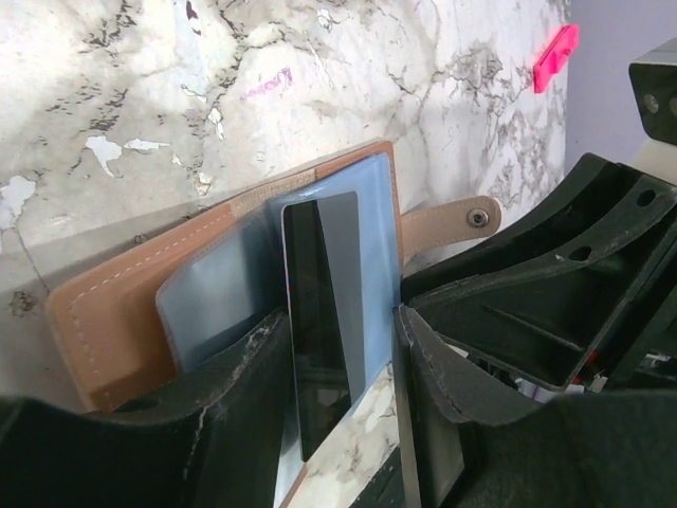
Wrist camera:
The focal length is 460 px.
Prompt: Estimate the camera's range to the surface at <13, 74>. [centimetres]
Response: 9.6 cm

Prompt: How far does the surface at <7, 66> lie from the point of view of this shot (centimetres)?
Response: 9.5 cm

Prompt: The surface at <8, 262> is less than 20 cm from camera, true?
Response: yes

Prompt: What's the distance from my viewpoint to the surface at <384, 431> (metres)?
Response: 0.242 m

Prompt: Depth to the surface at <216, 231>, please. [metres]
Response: 0.135 m

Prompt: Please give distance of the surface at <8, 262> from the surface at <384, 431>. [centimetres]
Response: 19.4 cm

